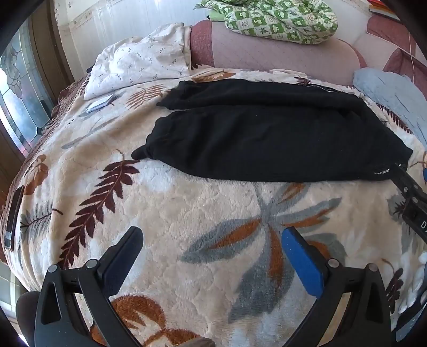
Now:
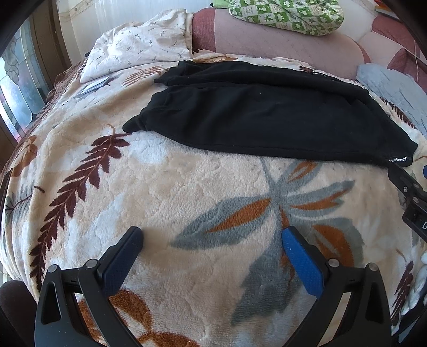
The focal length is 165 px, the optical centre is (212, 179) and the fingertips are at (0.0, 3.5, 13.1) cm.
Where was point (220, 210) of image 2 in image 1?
[219, 231]
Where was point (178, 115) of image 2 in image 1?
[181, 144]
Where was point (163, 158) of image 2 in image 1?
[170, 186]
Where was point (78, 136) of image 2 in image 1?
[90, 162]
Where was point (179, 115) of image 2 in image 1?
[182, 144]
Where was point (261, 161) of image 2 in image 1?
[254, 186]
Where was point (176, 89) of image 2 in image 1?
[178, 115]
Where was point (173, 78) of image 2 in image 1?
[175, 102]
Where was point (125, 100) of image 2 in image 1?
[131, 125]
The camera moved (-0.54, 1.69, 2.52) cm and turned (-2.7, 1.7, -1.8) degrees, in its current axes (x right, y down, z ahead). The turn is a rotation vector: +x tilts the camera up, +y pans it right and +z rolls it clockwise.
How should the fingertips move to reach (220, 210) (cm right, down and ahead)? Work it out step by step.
Same point in image 1: (219, 231)
Lens distortion: too large to triangulate
Estimated depth ≈ 11.7 cm
Right of the camera = (x − centre x) × depth ÷ focal length = (220 − 212) × 11.7 ÷ 165 = 0.6 cm
Down from the camera = (y − centre y) × depth ÷ focal length = (210 − 179) × 11.7 ÷ 165 = 2.2 cm
Offset = (right, down, depth) − fingertips = (0.6, 2.2, 11.7) − (0.0, 3.5, 13.1) = (0.6, -1.3, -1.4) cm
Between the fingers? maybe
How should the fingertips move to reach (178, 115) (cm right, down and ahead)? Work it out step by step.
Same point in image 1: (181, 144)
Lens distortion: too large to triangulate
Estimated depth ≈ 16.1 cm
Right of the camera ≈ -3.6 cm
Down from the camera ≈ -6.8 cm
Offset = (right, down, depth) − fingertips = (-3.6, -6.8, 16.1) − (0.0, 3.5, 13.1) = (-3.6, -10.3, 3.0) cm
Between the fingers? no
